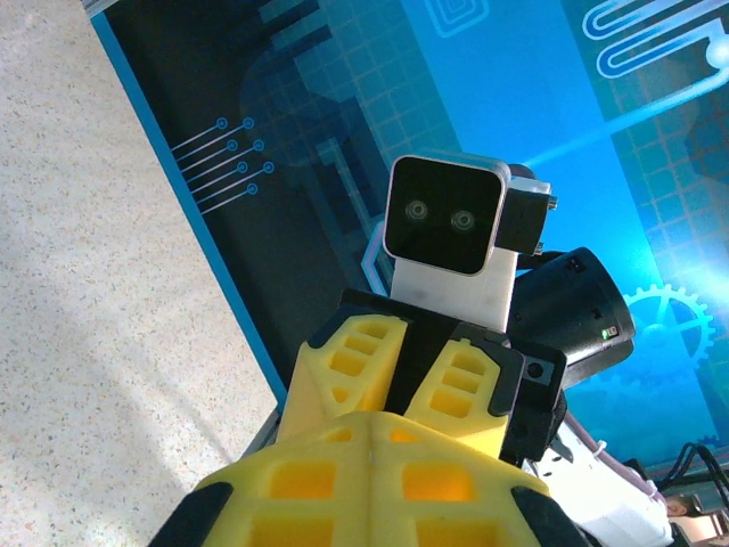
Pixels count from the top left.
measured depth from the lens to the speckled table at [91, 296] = 0.432 m.
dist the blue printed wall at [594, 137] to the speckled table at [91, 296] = 0.651 m.
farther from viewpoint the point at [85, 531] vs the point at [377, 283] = The point at [377, 283].
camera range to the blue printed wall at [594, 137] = 0.613 m.
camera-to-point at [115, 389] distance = 0.416 m.
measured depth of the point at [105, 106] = 0.573 m.
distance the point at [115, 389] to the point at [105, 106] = 0.376 m.
